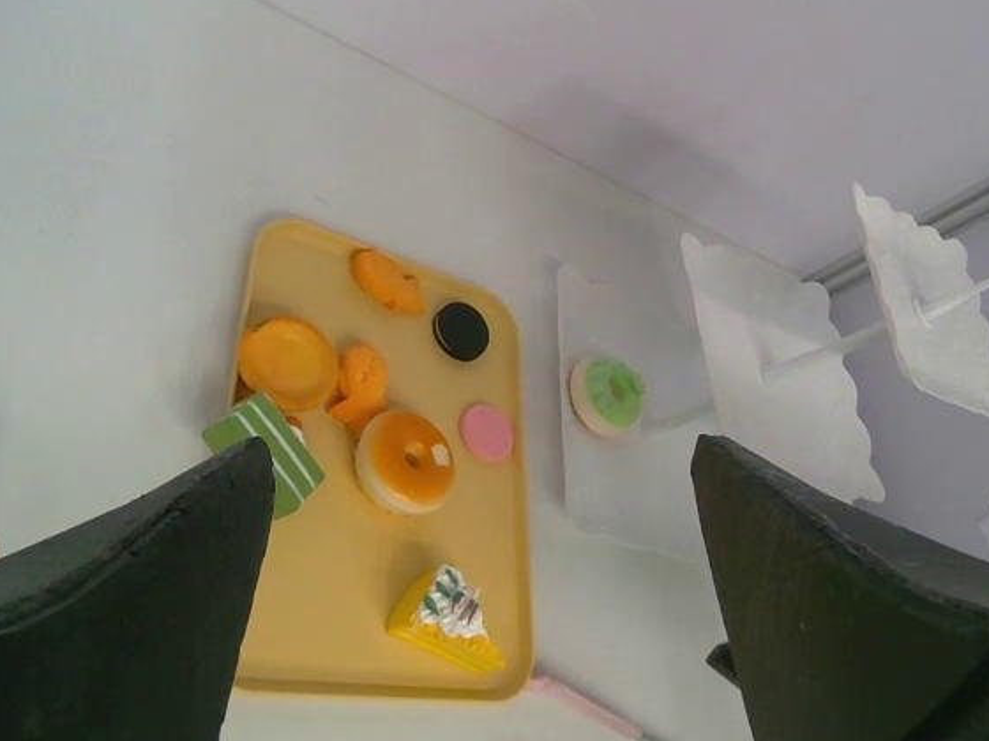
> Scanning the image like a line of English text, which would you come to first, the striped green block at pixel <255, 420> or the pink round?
The striped green block
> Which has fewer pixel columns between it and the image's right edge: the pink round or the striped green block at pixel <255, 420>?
The pink round
